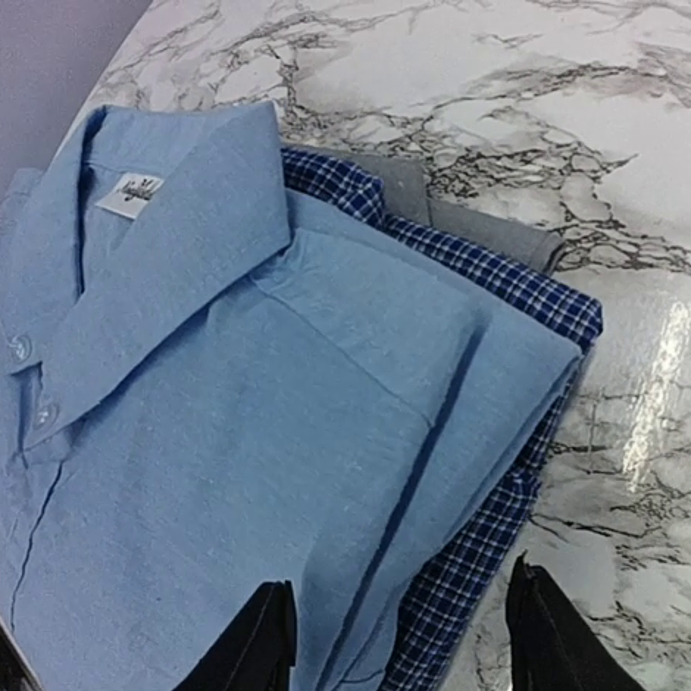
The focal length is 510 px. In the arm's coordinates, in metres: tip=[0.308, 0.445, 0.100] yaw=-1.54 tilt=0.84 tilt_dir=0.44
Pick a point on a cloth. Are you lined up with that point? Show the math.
Cloth: at (187, 368)
Going straight down, the gripper lands at: (462, 569)
Error right in the image: about -0.068 m
Error up in the image: about 0.059 m
Image right, in the arm's axes = (cos(yaw), sin(yaw)) = (cos(-1.54), sin(-1.54)) = (0.031, -1.000)
Image up, in the arm's axes = (-sin(yaw), cos(yaw)) = (1.000, 0.031)
Move = error right * image right + error up * image up = -0.068 * (0.031, -1.000) + 0.059 * (1.000, 0.031) = (0.057, 0.070) m
Target = tip + move = (0.308, 0.445) + (0.057, 0.070) = (0.365, 0.515) m
Length of the move = sqrt(0.057^2 + 0.070^2) = 0.090 m
Lined up (within 0.02 m)? 0.090 >= 0.02, so no
